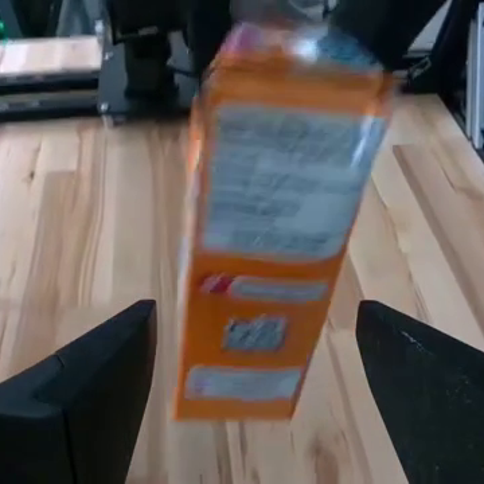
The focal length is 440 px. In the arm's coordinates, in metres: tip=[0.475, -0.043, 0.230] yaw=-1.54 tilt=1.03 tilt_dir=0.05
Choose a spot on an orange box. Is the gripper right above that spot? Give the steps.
Orange box: at (293, 101)
Where the gripper would land: (258, 381)
Offset right in the picture ≈ 0.005 m
Offset up in the picture ≈ 0.024 m
Picture right, in the arm's axes = (cos(yaw), sin(yaw)) = (cos(-1.54), sin(-1.54)) = (0.031, -1.000)
Picture up, in the arm's axes = (-sin(yaw), cos(yaw)) = (1.000, 0.031)
Move = offset right × picture right + offset up × picture up = 0.005 × (0.031, -1.000) + 0.024 × (1.000, 0.031) = (0.024, -0.004) m
New position = tip + move = (0.475, -0.043) + (0.024, -0.004) = (0.499, -0.047) m
Length of the move = √(0.024² + (-0.004)²) = 0.024 m
Lined up (within 0.02 m)? 0.024 ≥ 0.02, so no
